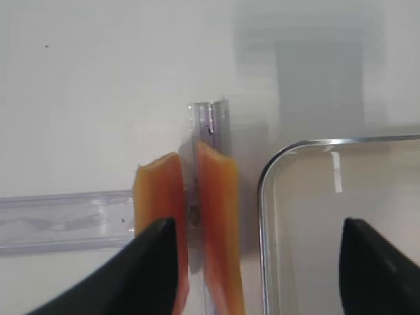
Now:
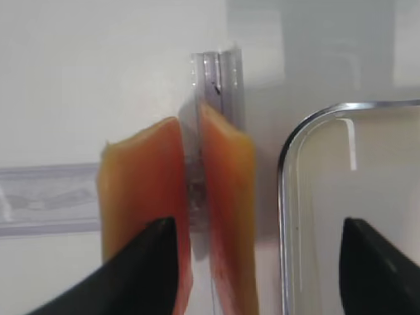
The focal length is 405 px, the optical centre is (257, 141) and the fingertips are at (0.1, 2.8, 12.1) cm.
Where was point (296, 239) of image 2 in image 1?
[274, 254]
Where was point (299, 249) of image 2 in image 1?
[277, 262]
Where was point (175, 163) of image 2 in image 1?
[177, 189]
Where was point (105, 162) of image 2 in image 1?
[137, 177]
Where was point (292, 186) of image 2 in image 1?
[271, 207]
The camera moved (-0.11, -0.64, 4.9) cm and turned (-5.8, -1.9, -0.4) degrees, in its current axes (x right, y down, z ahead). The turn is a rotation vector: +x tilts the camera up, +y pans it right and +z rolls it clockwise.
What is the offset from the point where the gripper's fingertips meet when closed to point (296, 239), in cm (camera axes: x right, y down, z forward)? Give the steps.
Match in image 1: (274, 254)
Lens distortion: small
With the camera's turn undone = (274, 254) rotated by (5.8, 1.9, 0.4) degrees = (286, 211)
Disparity in y = 211 - 239 = -28 px
Pixels from centre = 211 - 141 = 70 px
Depth = (focal length × move down - pixels from centre × move ahead) / disparity = (405 × (-0.64) - 70 × 4.9) / (-28) = (-259.2 - 343) / (-28) = -602.2 / (-28) = 21.5 cm
Right of the camera = (x - centre x) × depth / focal length = (296 - 257) × 21.5 / 405 = 2.1 cm
Down from the camera = (y - centre y) × depth / focal length = (239 - 141) × 21.5 / 405 = 5.2 cm
Offset = (right, down, depth) - fingertips = (2.1, 5.2, 21.5) - (0.1, 2.8, 12.1) = (2.0, 2.4, 9.4) cm
If I closed now, would that point be between the fingertips? no
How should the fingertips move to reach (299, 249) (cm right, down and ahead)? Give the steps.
Match in image 1: (277, 262)
Lens distortion: small
With the camera's turn undone = (277, 262) rotated by (5.8, 1.9, 0.4) degrees = (289, 219)
Disparity in y = 219 - 249 = -30 px
Pixels from centre = 219 - 141 = 78 px
Depth = (focal length × move down - pixels from centre × move ahead) / disparity = (405 × (-0.64) - 78 × 4.9) / (-30) = (-259.2 - 382.2) / (-30) = -641.4 / (-30) = 21.4 cm
Right of the camera = (x - centre x) × depth / focal length = (299 - 257) × 21.4 / 405 = 2.2 cm
Down from the camera = (y - centre y) × depth / focal length = (249 - 141) × 21.4 / 405 = 5.7 cm
Offset = (right, down, depth) - fingertips = (2.2, 5.7, 21.4) - (0.1, 2.8, 12.1) = (2.1, 2.9, 9.3) cm
If I closed now, would that point be between the fingertips? no
